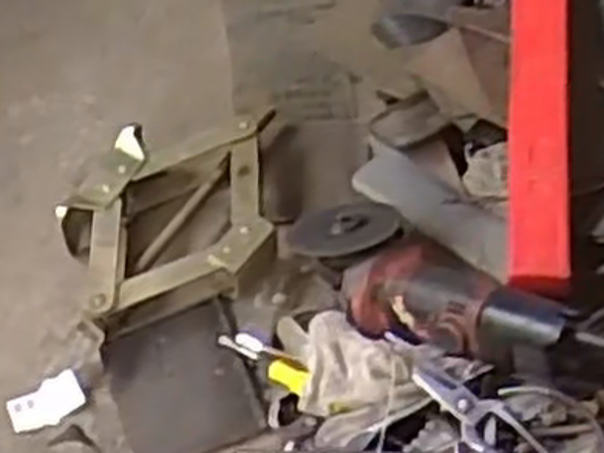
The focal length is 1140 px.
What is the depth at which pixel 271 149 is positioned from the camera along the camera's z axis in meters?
1.020

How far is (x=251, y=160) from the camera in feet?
3.223

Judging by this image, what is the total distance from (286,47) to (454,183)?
233 mm

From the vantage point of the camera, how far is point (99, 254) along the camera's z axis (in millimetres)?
923

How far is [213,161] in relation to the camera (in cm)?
99.2

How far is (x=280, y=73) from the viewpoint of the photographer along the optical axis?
1076 mm

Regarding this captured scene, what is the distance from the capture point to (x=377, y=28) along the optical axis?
3.392ft

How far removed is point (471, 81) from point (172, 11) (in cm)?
32.5

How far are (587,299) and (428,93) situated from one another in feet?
0.782

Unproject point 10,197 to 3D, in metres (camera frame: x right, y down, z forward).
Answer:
(-0.267, -0.027, 1.028)

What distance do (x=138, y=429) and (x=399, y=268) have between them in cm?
24.1

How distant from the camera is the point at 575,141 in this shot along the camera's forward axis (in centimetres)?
91.4

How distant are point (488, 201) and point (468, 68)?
129mm

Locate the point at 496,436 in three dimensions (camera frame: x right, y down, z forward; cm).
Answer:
(13.3, 14.5, 80.2)

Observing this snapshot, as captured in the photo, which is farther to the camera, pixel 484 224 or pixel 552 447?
pixel 484 224

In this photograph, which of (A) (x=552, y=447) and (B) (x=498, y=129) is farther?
(B) (x=498, y=129)

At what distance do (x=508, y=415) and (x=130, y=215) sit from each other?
37.9 cm

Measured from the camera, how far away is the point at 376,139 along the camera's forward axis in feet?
3.259

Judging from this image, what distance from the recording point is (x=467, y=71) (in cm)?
97.8

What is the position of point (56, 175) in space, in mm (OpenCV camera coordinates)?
(-226, -47, 1039)
